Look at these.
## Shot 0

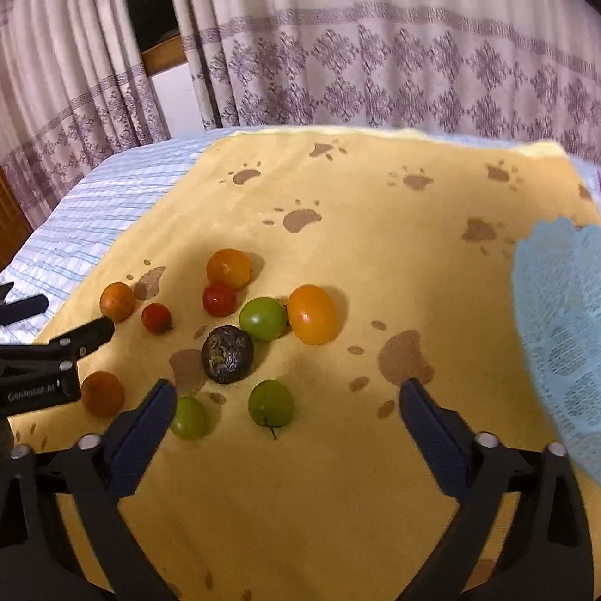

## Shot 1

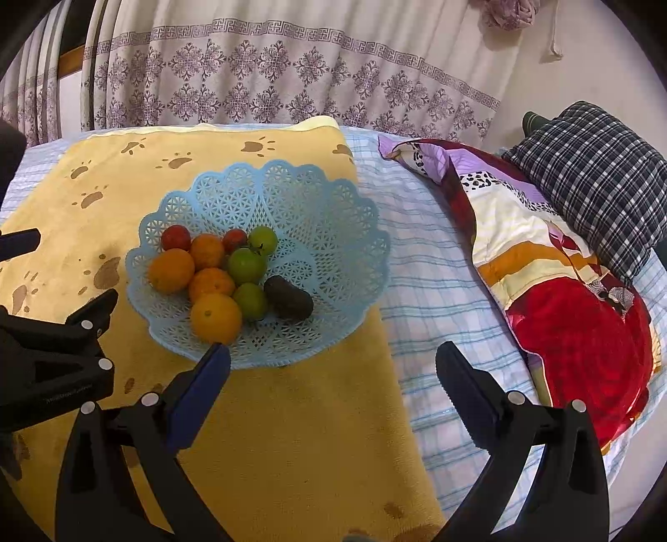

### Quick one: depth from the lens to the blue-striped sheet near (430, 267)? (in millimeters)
about 270 millimetres

